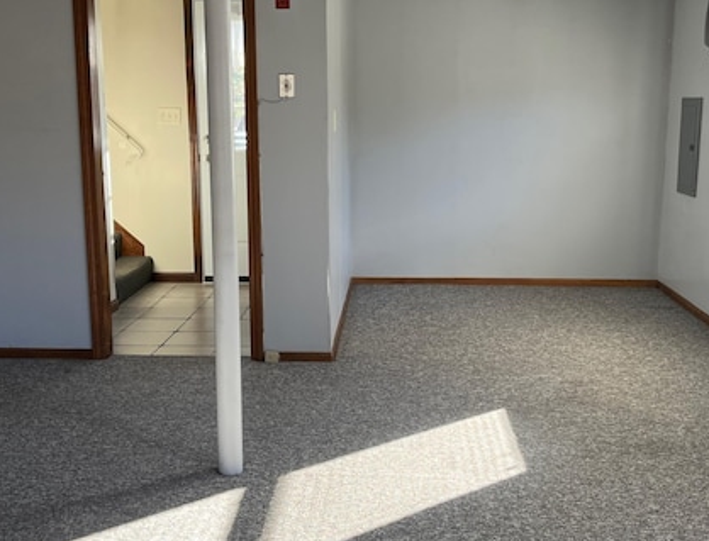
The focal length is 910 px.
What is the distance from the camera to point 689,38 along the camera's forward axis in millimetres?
5940

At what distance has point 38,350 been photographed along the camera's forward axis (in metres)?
4.86

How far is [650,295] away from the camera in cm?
630

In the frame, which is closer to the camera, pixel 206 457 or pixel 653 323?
pixel 206 457

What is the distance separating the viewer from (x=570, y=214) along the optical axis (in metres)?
6.57

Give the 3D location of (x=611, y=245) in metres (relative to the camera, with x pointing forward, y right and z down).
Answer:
(6.59, 1.88, -0.19)

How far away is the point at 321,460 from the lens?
3461mm

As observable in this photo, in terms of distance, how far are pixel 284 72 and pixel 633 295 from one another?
3.16 m

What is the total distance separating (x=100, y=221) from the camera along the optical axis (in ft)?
15.6

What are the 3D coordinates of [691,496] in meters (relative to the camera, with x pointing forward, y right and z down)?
(3.10, 1.17, 0.79)

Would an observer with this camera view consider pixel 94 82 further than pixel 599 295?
No

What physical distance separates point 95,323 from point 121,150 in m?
2.25

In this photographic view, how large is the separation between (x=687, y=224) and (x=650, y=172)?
681 mm

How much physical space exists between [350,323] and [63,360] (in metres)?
1.69

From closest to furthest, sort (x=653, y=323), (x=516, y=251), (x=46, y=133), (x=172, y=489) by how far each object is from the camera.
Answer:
(x=172, y=489) < (x=46, y=133) < (x=653, y=323) < (x=516, y=251)

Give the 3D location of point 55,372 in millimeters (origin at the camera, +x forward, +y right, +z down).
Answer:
(4605, -1503, 513)

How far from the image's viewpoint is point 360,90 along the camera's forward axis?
258 inches

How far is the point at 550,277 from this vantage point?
6.68 m

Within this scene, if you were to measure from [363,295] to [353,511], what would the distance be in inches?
133

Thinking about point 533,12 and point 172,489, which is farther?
point 533,12

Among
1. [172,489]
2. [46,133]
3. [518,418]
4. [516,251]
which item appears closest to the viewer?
[172,489]

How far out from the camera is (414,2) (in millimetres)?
6410

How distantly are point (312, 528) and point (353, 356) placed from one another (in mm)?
1983
